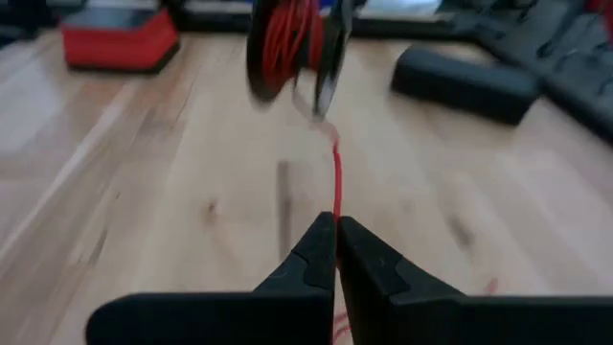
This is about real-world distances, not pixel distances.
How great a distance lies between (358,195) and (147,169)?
0.587 ft

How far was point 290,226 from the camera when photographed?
0.227m

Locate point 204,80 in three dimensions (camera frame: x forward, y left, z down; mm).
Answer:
(386, 129, -116)

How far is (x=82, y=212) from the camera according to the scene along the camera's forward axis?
224 mm

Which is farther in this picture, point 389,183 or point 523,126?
point 523,126

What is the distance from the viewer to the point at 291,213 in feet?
0.775

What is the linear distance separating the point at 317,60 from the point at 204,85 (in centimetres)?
26.7

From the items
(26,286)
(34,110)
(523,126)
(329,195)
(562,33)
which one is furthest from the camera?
(562,33)

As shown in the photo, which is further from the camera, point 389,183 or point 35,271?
point 389,183

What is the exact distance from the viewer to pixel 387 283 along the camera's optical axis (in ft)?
0.203

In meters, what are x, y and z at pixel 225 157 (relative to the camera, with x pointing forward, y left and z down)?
(0.279, 0.074, -0.015)

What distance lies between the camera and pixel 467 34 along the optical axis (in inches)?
21.57

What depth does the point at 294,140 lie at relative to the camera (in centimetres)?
30.6

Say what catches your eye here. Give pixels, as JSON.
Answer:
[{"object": "red cord", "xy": [336, 182]}]

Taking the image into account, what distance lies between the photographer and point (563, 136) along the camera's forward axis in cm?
34.6

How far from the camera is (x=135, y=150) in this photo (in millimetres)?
279

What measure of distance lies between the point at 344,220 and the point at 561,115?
1.385ft

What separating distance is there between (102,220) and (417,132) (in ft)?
0.970
